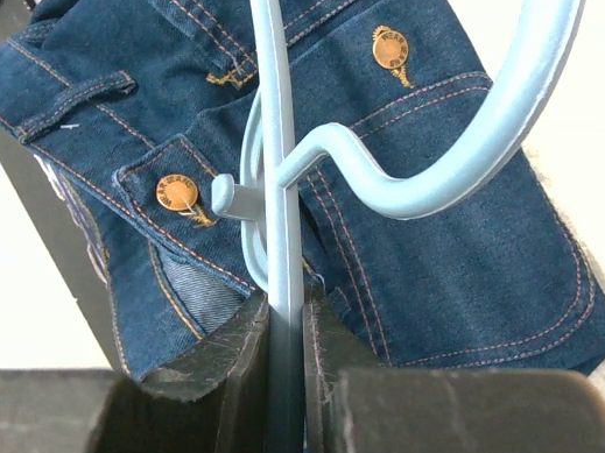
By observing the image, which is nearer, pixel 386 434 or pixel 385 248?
pixel 386 434

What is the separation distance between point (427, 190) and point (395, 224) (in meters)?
0.137

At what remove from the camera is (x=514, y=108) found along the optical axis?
0.209 feet

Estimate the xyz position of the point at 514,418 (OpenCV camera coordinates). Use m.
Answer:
(0.015, 0.013, 0.031)

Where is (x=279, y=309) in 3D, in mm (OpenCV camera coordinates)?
(-6, 21, 115)

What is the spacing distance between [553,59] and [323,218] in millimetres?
163

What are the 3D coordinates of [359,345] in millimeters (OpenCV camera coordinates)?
(11, 24, 91)

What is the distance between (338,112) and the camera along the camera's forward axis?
215mm

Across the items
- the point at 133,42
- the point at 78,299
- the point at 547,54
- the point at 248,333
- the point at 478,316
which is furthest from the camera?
the point at 78,299

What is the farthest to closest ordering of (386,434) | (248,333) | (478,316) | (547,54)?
(478,316)
(248,333)
(547,54)
(386,434)

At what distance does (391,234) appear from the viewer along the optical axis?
0.695ft

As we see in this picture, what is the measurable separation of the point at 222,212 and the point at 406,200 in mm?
70

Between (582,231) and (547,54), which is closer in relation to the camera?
(547,54)

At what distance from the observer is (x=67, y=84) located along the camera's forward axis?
0.226m

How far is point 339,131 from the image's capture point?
3.96 inches

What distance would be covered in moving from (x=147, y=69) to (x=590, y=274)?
0.228m

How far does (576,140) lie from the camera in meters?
0.216

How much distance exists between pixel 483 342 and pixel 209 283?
0.123m

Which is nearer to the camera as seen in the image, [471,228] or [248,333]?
[248,333]

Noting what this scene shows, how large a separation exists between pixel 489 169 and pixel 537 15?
0.021 m

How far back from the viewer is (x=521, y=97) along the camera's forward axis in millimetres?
63

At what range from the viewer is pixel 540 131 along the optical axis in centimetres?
22.3

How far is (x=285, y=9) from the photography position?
0.221 meters
